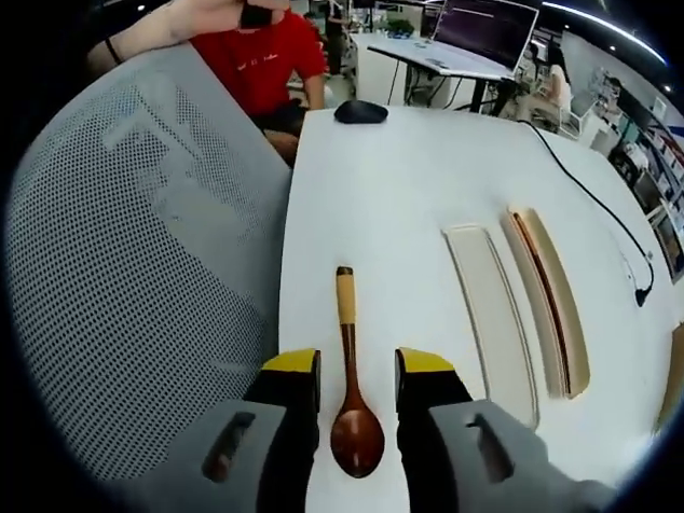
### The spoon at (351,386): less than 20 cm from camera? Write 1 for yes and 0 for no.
1

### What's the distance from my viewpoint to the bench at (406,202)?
25.7 cm

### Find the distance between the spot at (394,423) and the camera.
14.1 cm

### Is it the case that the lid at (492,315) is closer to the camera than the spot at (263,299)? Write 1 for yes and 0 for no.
1

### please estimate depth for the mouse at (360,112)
35.4 cm

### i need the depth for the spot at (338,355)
17.6 cm

